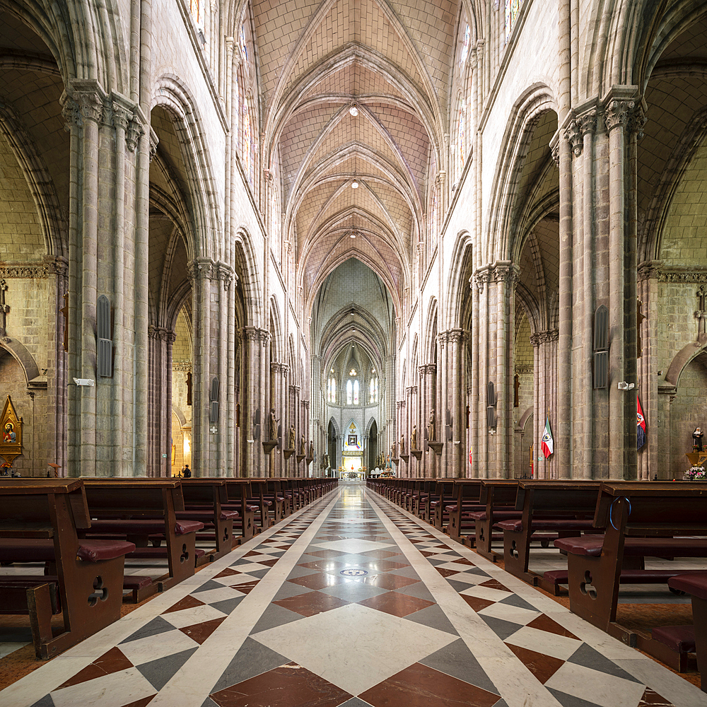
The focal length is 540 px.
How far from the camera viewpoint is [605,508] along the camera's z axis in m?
3.28

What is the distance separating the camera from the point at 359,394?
2493 inches

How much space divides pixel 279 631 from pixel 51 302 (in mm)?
13684

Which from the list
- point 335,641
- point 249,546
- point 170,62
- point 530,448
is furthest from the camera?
point 530,448

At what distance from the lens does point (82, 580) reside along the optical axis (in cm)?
318

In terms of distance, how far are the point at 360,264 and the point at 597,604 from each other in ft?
147

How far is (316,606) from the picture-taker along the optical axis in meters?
3.92

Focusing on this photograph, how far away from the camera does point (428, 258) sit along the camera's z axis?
26.1 meters

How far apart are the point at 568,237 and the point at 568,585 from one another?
229 inches

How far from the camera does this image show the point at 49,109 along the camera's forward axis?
12742mm

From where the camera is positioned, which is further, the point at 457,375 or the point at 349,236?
the point at 349,236

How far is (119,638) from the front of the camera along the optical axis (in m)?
3.17

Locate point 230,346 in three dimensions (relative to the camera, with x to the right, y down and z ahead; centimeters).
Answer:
(-318, -19, 1404)

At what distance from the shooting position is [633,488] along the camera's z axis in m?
3.09

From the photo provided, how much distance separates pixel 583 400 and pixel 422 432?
1920 centimetres

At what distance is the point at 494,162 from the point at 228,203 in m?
7.04

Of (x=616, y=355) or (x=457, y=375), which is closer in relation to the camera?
(x=616, y=355)

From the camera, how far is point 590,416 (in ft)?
24.6

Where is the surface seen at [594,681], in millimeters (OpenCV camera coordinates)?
(1143, 1555, 2580)

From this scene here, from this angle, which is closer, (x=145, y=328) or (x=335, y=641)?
(x=335, y=641)

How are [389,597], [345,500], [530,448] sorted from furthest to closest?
[530,448] > [345,500] > [389,597]

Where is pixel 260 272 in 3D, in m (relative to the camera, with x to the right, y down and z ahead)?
(-3.43, -2.98, 20.08)

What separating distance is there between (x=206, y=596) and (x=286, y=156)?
80.8 feet
